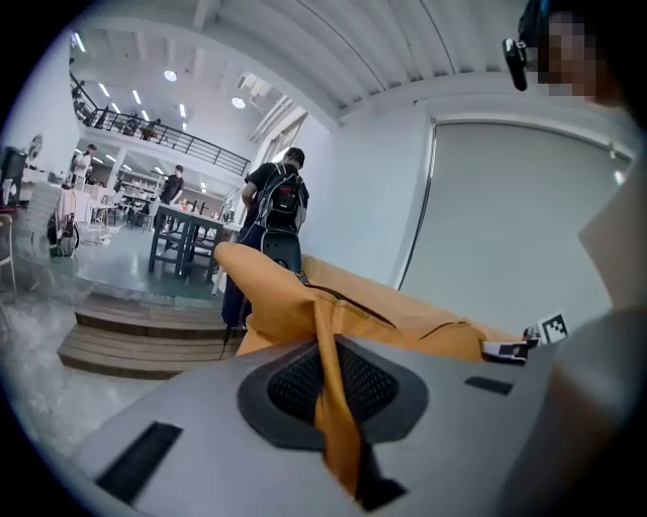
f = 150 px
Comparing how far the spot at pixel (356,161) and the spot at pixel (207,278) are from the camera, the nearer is the spot at pixel (356,161).
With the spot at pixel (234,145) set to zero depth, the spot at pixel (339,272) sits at -3.77 meters.
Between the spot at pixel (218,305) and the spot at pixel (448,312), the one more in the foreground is the spot at pixel (448,312).
